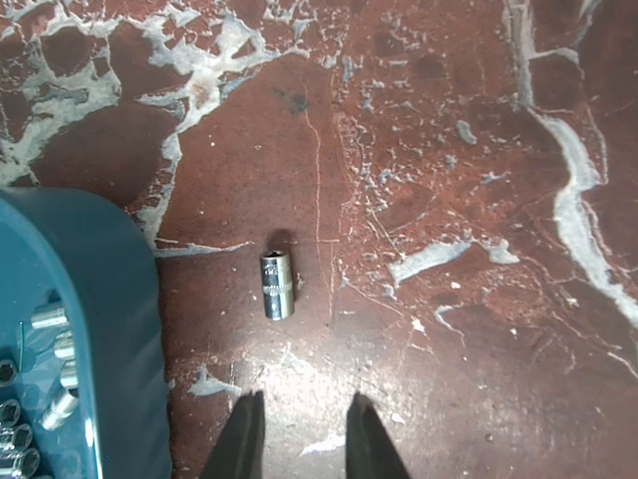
How much further along its pointing direction must the tool tip go to reach the level of the loose socket?
Answer: About 7.1 centimeters
So is the loose socket left of the fingers, or right of them?
Answer: Left
